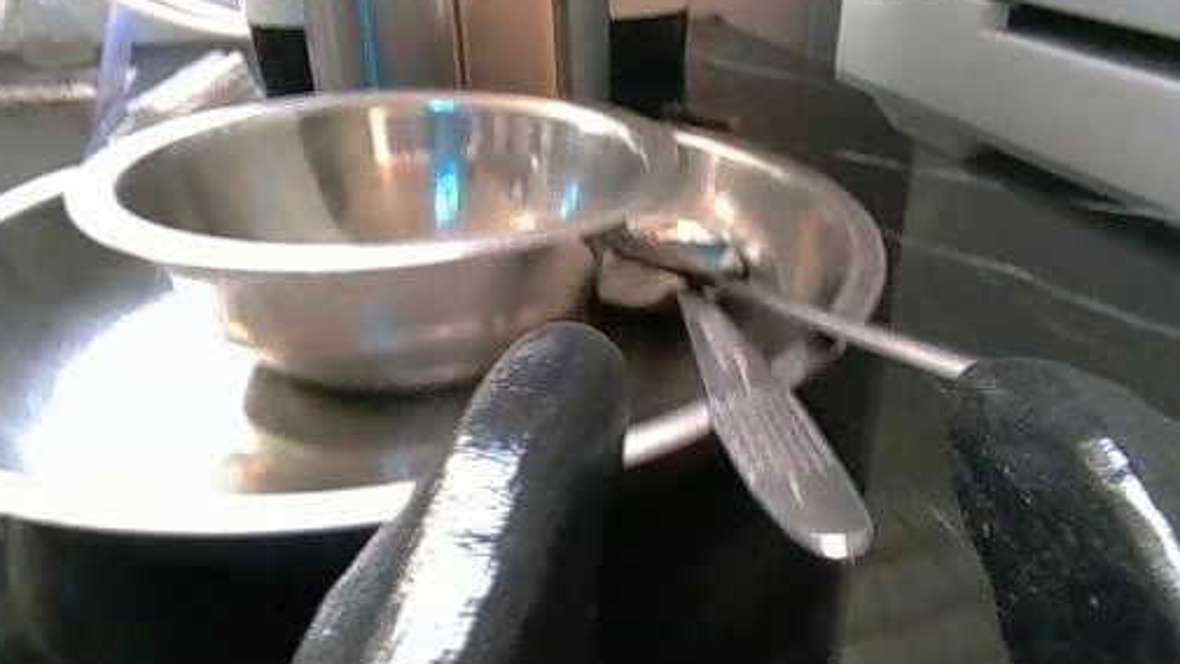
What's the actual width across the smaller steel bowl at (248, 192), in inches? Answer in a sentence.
The smaller steel bowl at (248, 192) has a width of 3.4 in.
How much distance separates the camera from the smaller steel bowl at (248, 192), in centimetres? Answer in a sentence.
Along the camera's viewing axis, the smaller steel bowl at (248, 192) is 22.4 cm out.
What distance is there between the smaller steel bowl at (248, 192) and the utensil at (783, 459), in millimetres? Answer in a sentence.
The utensil at (783, 459) lies at a distance from the smaller steel bowl at (248, 192) of about 160 mm.
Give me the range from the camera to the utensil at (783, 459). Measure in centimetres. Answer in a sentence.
From the lens, the utensil at (783, 459) is about 13.3 cm away.
